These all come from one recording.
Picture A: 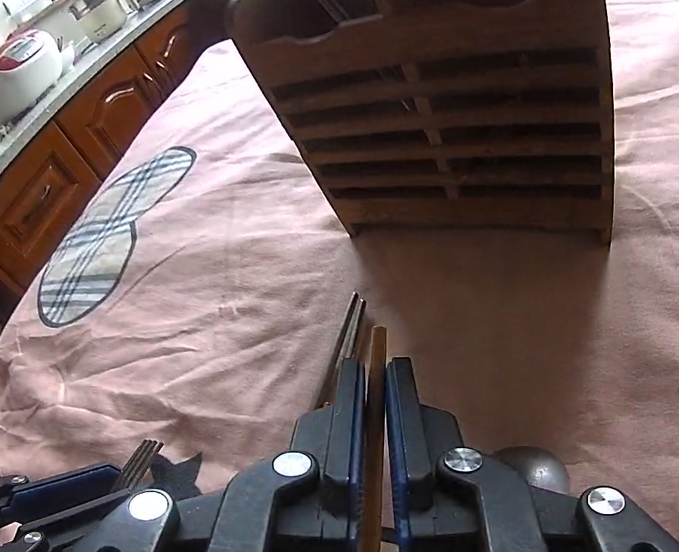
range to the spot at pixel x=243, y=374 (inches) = 9
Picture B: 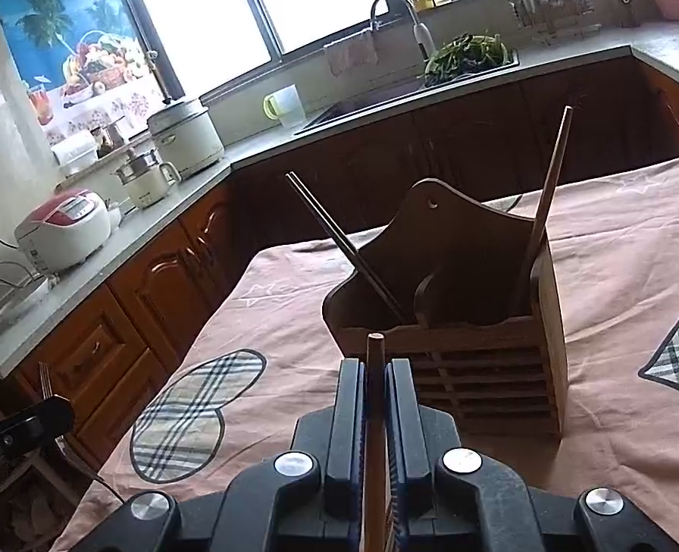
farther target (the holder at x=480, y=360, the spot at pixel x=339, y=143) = spot at pixel x=339, y=143
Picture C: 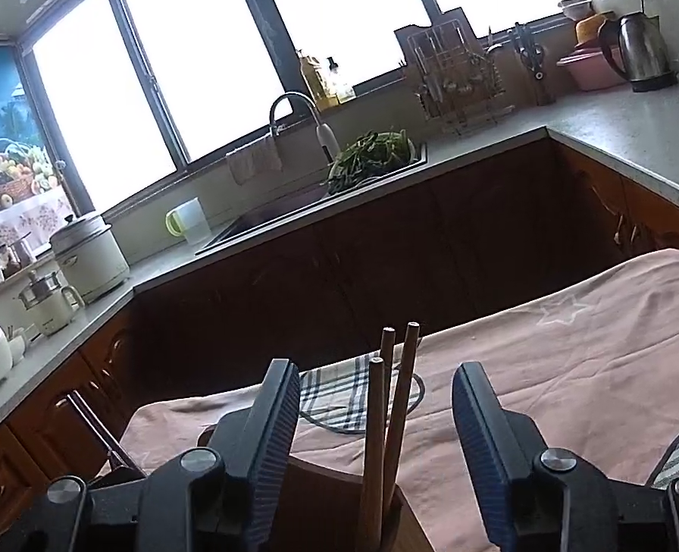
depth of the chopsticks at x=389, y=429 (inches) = 6
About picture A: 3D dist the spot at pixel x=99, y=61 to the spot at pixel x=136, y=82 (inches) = 5
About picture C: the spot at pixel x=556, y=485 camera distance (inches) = 3
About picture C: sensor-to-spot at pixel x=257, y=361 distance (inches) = 62
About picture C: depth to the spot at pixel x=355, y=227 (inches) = 52
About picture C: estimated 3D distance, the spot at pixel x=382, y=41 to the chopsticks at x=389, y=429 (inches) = 76
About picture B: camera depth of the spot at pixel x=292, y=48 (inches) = 84
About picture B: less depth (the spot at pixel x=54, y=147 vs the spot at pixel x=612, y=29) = spot at pixel x=612, y=29
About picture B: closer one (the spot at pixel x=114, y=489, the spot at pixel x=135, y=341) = spot at pixel x=114, y=489
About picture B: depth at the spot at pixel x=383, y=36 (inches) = 69
